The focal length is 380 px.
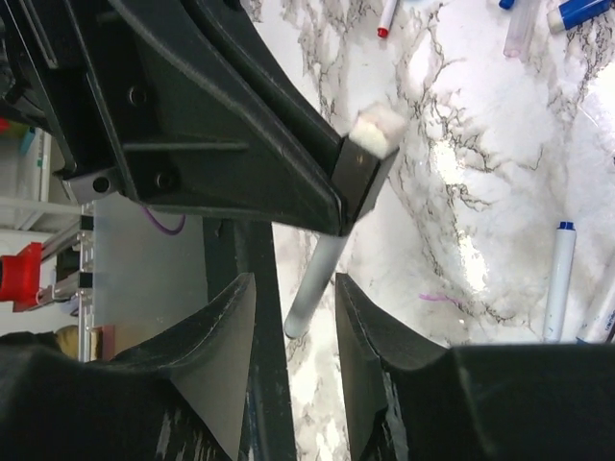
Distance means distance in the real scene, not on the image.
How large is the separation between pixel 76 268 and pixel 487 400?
935 millimetres

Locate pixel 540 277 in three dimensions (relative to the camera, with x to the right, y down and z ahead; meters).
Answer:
(0.146, 0.028, 0.237)

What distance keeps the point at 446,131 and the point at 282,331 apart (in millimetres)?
241

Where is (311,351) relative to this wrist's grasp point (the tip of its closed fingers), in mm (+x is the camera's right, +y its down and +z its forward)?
(8, 93, 205)

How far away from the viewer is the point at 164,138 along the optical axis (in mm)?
130

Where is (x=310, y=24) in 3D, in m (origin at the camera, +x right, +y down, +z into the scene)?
(0.001, -0.223, 0.401)

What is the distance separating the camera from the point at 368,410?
66 mm

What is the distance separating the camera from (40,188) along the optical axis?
176.0 centimetres

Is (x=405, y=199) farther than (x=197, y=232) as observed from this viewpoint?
No

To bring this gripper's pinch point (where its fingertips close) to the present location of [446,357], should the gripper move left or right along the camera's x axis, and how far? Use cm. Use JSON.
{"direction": "right", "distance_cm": 2.0}

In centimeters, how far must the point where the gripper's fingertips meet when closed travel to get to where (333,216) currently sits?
5.1

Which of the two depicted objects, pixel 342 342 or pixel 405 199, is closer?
pixel 342 342

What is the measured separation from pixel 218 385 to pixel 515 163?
24.5 cm

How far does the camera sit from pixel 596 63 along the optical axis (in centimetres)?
22.9

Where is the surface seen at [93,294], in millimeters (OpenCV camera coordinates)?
(-415, 119, 717)

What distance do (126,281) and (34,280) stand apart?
1.423ft

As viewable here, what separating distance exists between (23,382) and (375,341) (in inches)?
2.47

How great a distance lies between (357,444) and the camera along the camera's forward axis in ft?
0.27

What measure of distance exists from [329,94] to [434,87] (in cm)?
11.2

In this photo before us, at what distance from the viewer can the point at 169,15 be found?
10.7cm

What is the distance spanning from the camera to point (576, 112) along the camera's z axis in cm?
23.3

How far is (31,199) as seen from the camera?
179.6 centimetres

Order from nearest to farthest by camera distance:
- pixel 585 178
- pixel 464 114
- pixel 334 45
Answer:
pixel 585 178
pixel 464 114
pixel 334 45

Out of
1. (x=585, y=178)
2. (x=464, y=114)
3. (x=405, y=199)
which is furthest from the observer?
(x=405, y=199)

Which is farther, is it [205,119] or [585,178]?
[585,178]

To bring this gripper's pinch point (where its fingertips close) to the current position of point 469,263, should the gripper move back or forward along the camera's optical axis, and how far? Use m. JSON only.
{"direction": "forward", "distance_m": 0.118}

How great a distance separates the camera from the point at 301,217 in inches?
4.49
